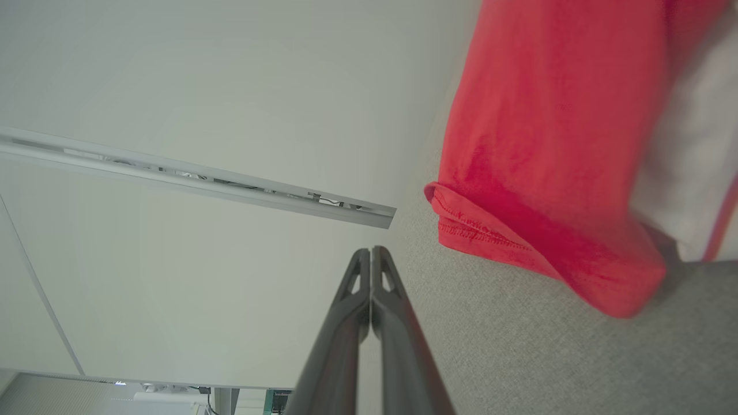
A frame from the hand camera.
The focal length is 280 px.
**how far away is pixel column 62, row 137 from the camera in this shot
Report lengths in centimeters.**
61.2 cm

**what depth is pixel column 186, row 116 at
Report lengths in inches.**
24.4 in

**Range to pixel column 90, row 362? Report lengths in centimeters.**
104.4 cm

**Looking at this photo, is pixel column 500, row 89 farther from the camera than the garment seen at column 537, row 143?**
yes

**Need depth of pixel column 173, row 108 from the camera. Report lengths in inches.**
24.0 in

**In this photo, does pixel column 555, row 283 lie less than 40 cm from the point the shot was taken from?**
yes

